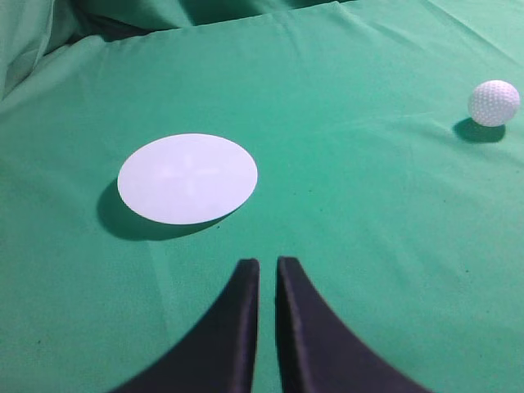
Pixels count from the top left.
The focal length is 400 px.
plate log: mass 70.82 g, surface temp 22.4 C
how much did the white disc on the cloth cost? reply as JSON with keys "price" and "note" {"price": null, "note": "can't tell the price from a photo"}
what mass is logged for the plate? 70.82 g
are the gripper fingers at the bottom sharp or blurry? Blurry, out of focus
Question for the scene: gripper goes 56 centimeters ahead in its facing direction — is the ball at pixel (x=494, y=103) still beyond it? No
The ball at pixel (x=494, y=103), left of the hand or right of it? Relative to the end effector, the ball at pixel (x=494, y=103) falls on the right.
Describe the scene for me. A green cloth covers the surface, with a flat, pale round plate-like disc on the left and a small whitish ball near the right edge. Two dark, thin gripper fingers come up from the bottom of the frame. The cloth is bunched up at the top left.
